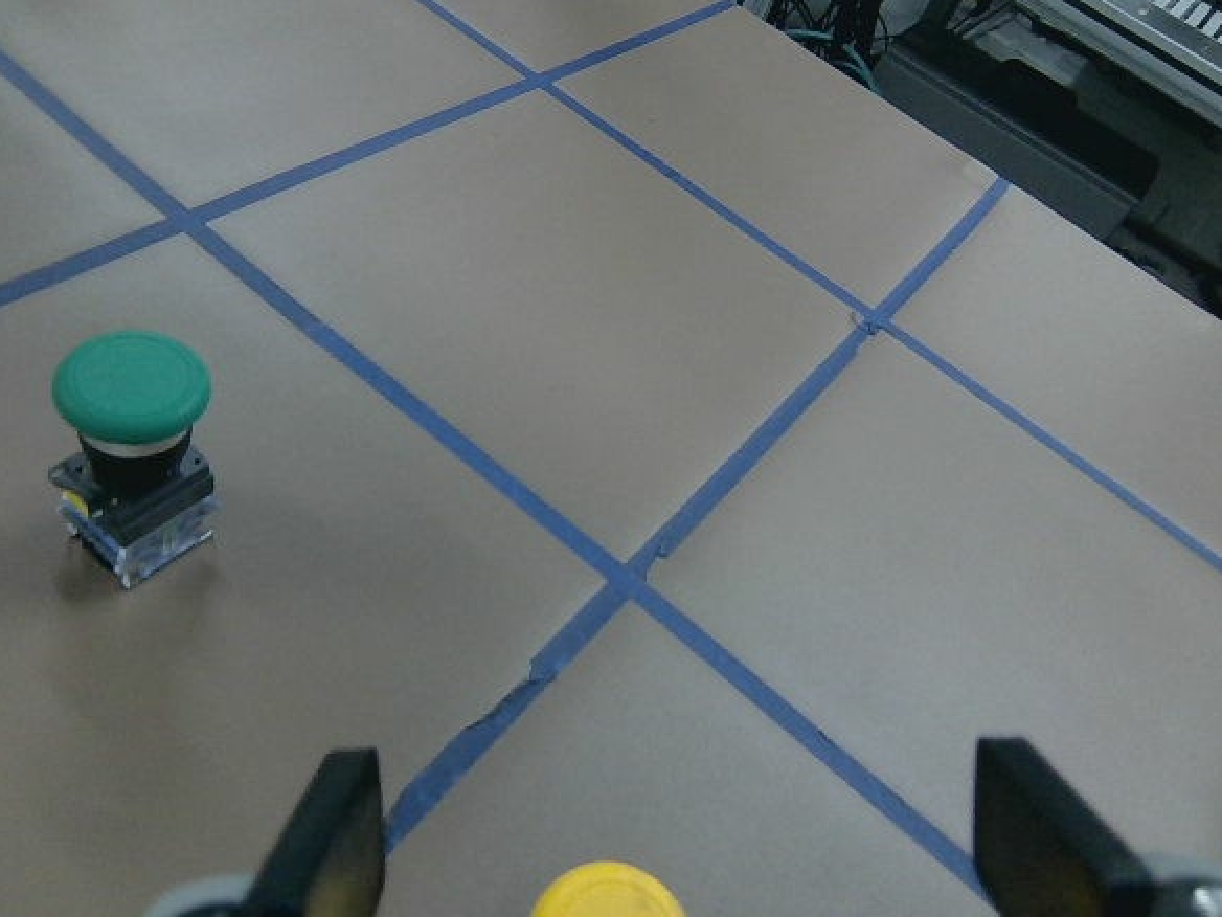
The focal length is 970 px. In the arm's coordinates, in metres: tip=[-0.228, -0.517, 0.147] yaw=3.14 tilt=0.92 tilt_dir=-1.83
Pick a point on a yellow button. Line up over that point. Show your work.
Yellow button: pixel (605, 886)
Where the gripper would land: (565, 898)
Error right in the image ~ 0.009 m
Error up in the image ~ 0.003 m
Image right, in the arm's axes = (cos(yaw), sin(yaw)) = (cos(3.14), sin(3.14)) = (-1.000, 0.002)
Image up, in the arm's axes = (-sin(yaw), cos(yaw)) = (-0.002, -1.000)
Move = error right * image right + error up * image up = 0.009 * (-1.000, 0.002) + 0.003 * (-0.002, -1.000) = (-0.009, -0.003) m
New position = tip + move = (-0.228, -0.517) + (-0.009, -0.003) = (-0.237, -0.520) m
Distance to move = sqrt((-0.009)**2 + (-0.003)**2) = 0.009 m
Lined up already (within 0.02 m)? 0.009 < 0.02, so yes
